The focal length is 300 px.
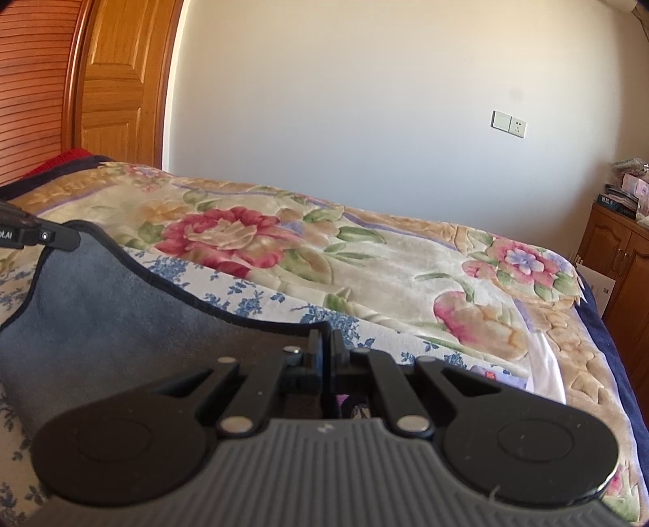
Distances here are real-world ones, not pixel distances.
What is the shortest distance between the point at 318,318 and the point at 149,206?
530 mm

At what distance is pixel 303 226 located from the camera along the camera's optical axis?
1.982 ft

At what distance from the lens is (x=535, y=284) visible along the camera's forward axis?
508mm

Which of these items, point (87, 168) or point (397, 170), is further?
point (397, 170)

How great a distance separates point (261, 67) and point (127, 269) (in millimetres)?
1533

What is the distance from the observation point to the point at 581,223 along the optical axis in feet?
3.616

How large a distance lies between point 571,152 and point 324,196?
129.7 cm

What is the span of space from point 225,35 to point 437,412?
6.184 feet

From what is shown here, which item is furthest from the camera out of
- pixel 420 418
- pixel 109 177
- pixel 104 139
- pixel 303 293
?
pixel 104 139

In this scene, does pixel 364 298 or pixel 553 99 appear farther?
pixel 553 99

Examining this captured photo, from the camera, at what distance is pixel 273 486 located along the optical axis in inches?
1.53

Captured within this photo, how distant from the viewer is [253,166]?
154.6 centimetres

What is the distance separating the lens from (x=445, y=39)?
3.292 ft

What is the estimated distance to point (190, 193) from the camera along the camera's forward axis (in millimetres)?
700

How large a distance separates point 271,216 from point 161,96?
1512 millimetres

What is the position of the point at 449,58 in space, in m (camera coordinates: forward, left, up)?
(1.043, -0.557, 0.940)

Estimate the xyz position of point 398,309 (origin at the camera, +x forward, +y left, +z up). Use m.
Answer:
(0.386, -0.095, -0.058)

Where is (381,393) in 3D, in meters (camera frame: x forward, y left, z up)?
(0.068, -0.013, -0.031)

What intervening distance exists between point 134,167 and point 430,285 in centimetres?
91.4

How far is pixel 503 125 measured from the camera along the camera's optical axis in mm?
1088

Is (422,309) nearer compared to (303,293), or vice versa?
(303,293)

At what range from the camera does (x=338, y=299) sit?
364mm

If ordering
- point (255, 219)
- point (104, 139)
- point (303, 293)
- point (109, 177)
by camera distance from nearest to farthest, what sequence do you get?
1. point (303, 293)
2. point (255, 219)
3. point (109, 177)
4. point (104, 139)
